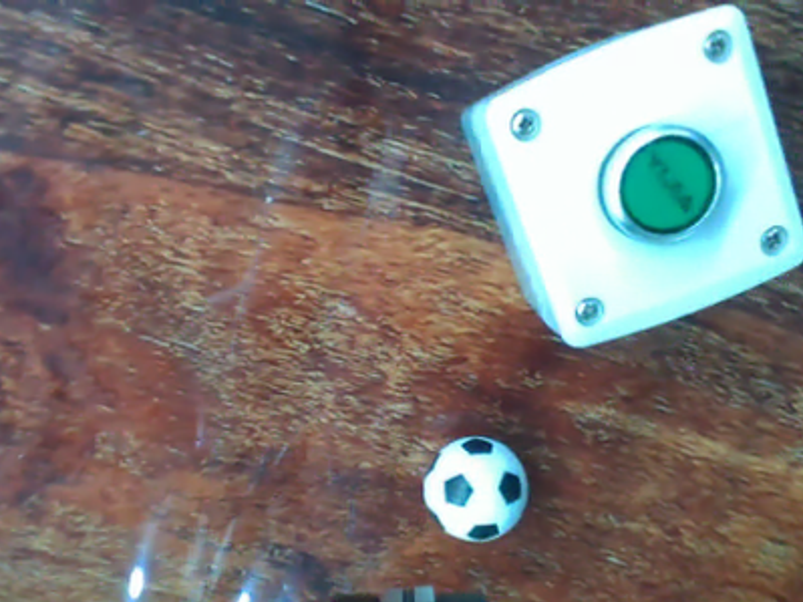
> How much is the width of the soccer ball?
3 cm
